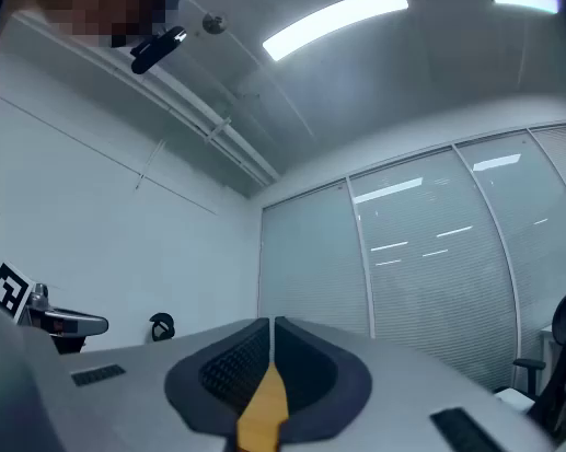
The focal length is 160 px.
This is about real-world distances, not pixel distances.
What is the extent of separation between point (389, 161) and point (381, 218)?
1.851 feet

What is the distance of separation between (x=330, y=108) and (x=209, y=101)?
1.586 m

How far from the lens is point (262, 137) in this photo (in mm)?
2269

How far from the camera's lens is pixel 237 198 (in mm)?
2154

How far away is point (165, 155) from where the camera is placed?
141.6 cm

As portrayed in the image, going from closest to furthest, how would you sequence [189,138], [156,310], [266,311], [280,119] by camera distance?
[156,310] → [266,311] → [189,138] → [280,119]

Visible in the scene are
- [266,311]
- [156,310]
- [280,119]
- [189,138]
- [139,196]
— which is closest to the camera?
[156,310]

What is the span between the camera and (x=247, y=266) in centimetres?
184.2

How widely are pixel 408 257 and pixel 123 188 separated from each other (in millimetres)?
2267

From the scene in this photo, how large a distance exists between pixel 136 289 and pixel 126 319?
0.233 metres

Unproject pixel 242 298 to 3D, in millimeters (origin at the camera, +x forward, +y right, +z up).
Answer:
(1702, -445, -803)

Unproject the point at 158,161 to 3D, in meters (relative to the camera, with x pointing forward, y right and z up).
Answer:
(1.329, -1.207, 0.656)

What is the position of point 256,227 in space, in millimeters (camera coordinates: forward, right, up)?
(2025, -324, -12)

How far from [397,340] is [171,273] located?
1.795 metres

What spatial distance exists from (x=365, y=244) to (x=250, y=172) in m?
1.523

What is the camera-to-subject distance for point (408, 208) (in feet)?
3.750

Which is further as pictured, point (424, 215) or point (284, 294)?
point (284, 294)

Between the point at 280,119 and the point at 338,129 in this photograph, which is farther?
the point at 280,119

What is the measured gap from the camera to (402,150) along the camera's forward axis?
1.320 meters

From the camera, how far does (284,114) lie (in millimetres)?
2164

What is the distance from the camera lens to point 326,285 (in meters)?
1.302

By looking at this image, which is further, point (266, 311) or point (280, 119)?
point (280, 119)

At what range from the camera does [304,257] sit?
1517 mm
